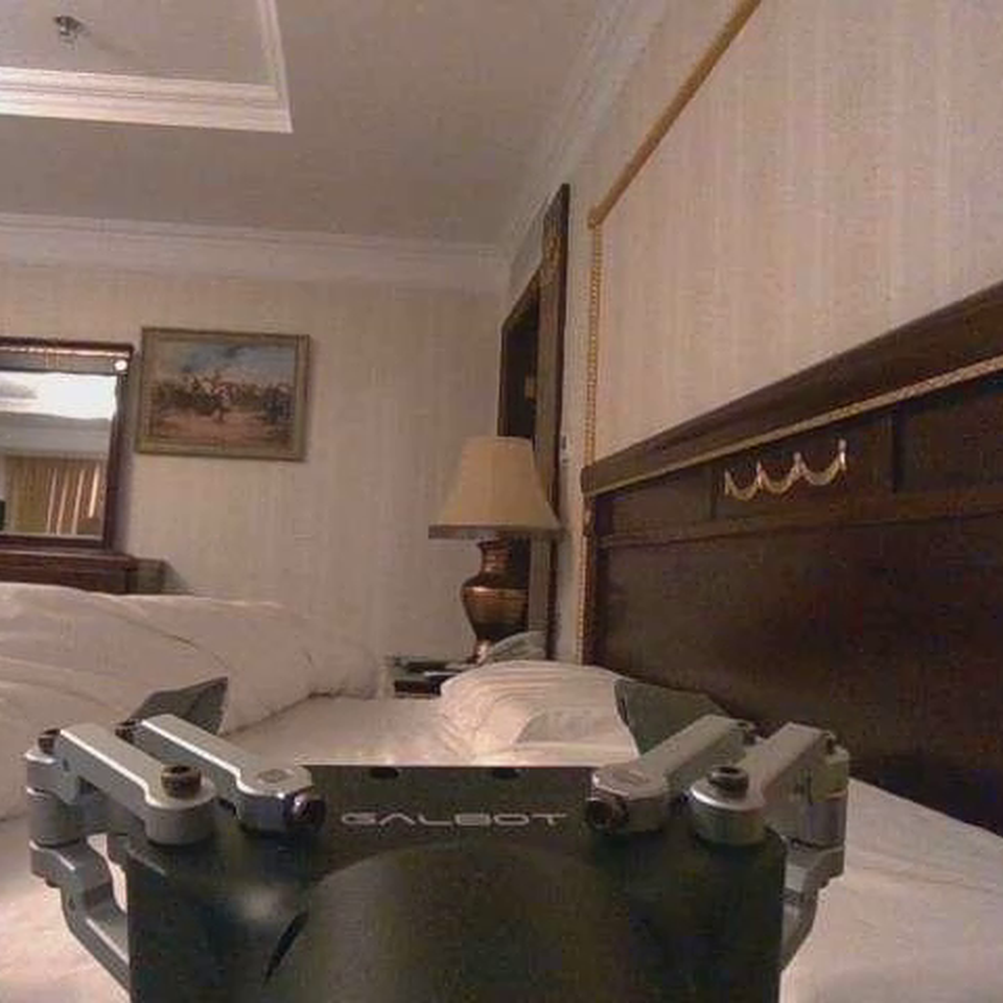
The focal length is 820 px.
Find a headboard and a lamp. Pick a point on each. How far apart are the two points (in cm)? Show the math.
Headboard: at (828, 552), depth ~ 103.8 cm
Lamp: at (494, 506), depth ~ 235.4 cm
Offset across the image ~ 25.9 cm
Depth offset = 235.4 - 103.8 = 131.6 cm
Straight-line distance = sqrt(offset across the image**2 + depth offset**2) = sqrt(25.9**2 + 131.6**2) = 134.1 cm
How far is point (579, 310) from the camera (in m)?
2.443
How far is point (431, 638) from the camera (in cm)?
363.6
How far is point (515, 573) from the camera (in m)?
2.480
